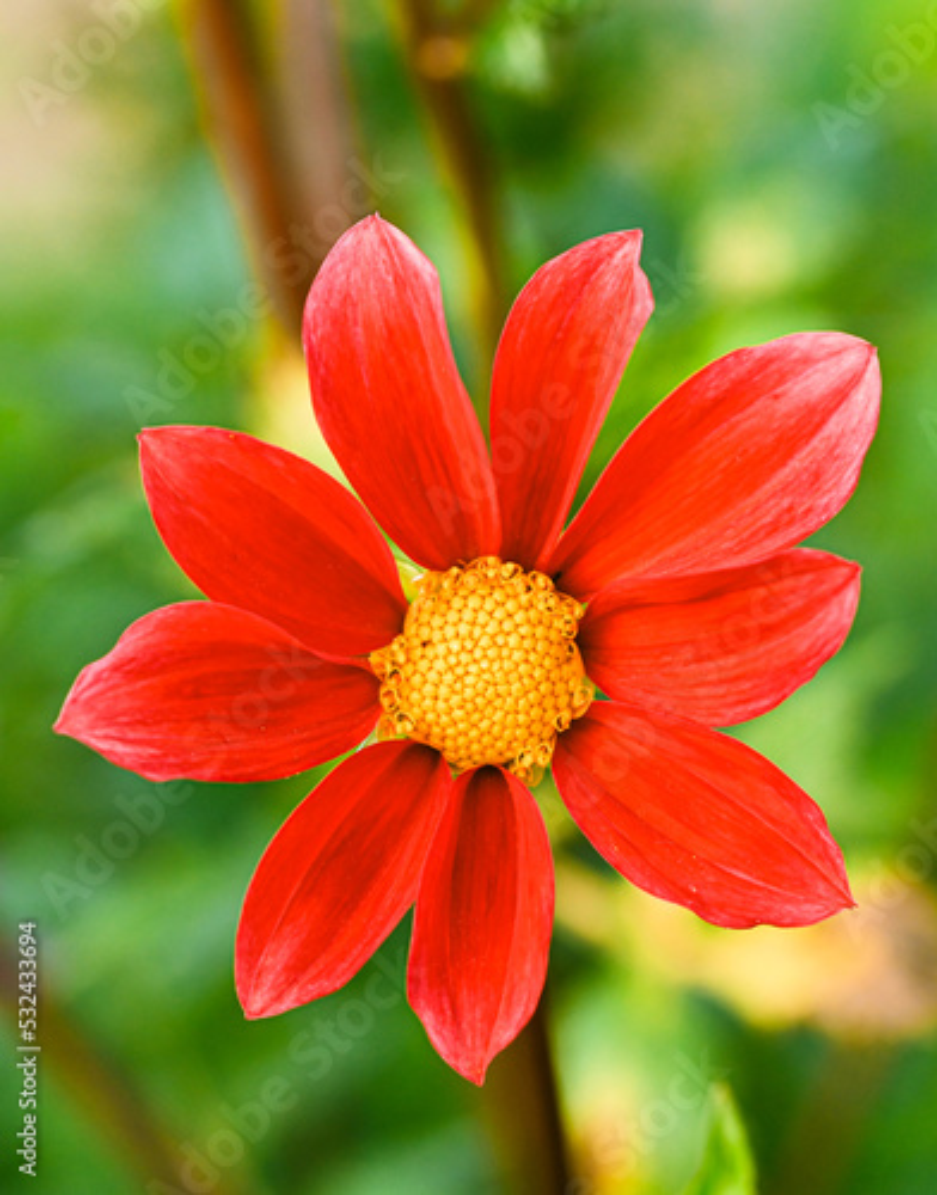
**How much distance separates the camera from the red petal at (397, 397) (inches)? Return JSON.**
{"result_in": 7.4}

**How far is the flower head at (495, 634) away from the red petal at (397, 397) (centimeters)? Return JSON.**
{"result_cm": 2.5}

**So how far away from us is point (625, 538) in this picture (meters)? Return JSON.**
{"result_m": 0.195}

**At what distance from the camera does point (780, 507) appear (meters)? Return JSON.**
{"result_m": 0.187}

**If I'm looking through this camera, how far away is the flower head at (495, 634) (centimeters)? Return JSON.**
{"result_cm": 19.4}

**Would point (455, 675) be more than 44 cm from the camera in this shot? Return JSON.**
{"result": false}

